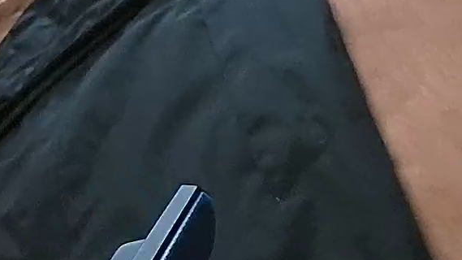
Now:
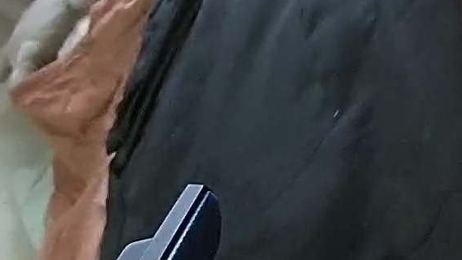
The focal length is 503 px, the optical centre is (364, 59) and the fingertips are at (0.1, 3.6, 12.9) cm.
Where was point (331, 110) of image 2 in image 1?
[270, 197]
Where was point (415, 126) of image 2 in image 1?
[350, 224]
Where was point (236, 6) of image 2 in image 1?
[153, 77]
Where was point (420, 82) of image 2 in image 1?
[354, 196]
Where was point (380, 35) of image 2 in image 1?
[325, 156]
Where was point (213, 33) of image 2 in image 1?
[116, 90]
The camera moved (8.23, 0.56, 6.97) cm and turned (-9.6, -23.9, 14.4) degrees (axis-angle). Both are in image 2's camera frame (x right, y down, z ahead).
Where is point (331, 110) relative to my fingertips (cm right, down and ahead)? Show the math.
Same point in image 1: (270, 197)
Lens distortion: small
Corrected for the turn = (270, 197) rotated by (9.6, 23.9, -14.4) degrees = (508, 103)
Shift in x = 508 − 331 = 177 px
Pixels from centre = 508 − 364 = 144 px
Depth = (focal length × move right − pixels from centre × move ahead) ÷ shift = (503 × 8.23 − 144 × 6.97) ÷ 177 = (4139.69 − 1003.68) ÷ 177 = 3136.01 ÷ 177 = 17.7 cm
Right of the camera = (x − centre x) × depth ÷ focal length = (331 − 364) × 17.7 ÷ 503 = -1.2 cm
Down from the camera = (y − centre y) × depth ÷ focal length = (110 − 59) × 17.7 ÷ 503 = 1.8 cm
Offset = (right, down, depth) − fingertips = (-1.2, 1.8, 17.7) − (0.1, 3.6, 12.9) = (-1.3, -1.8, 4.8) cm
Between the fingers? no
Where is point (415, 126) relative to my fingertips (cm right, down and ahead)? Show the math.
Same point in image 1: (350, 224)
Lens distortion: small
Corrected for the turn = (350, 224) rotated by (9.6, 23.9, -14.4) degrees = (599, 116)
Shift in x = 599 − 415 = 184 px
Pixels from centre = 599 − 364 = 235 px
Depth = (focal length × move right − pixels from centre × move ahead) ÷ shift = (503 × 8.23 − 235 × 6.97) ÷ 184 = (4139.69 − 1637.95) ÷ 184 = 2501.74 ÷ 184 = 13.6 cm
Right of the camera = (x − centre x) × depth ÷ focal length = (415 − 364) × 13.6 ÷ 503 = 1.4 cm
Down from the camera = (y − centre y) × depth ÷ focal length = (126 − 59) × 13.6 ÷ 503 = 1.8 cm
Offset = (right, down, depth) − fingertips = (1.4, 1.8, 13.6) − (0.1, 3.6, 12.9) = (1.3, -1.8, 0.7) cm
Between the fingers? maybe
